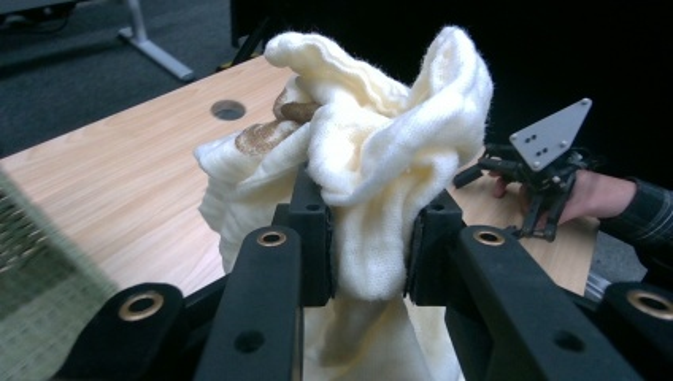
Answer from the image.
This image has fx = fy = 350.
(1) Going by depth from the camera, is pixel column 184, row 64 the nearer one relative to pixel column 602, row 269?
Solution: no
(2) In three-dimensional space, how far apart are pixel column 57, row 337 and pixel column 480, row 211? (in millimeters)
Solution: 469 mm
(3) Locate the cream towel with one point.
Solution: column 381, row 157
